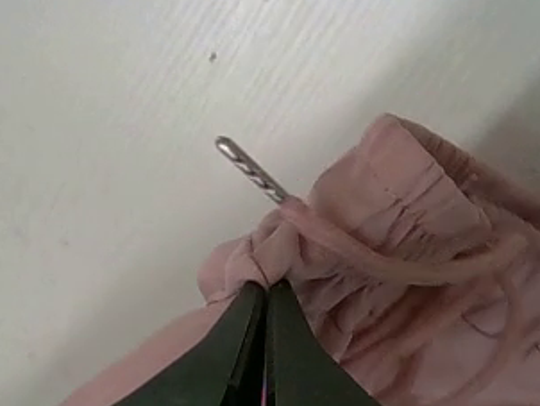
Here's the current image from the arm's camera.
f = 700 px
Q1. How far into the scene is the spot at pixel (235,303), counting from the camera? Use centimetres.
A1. 13.2 centimetres.

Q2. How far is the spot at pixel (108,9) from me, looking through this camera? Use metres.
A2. 0.310 metres.

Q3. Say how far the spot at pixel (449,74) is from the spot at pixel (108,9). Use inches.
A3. 5.9 inches.

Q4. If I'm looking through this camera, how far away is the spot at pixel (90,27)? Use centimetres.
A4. 31.5 centimetres.

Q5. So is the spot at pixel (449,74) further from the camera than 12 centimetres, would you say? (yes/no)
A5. Yes.

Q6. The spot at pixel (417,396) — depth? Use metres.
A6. 0.230 metres.

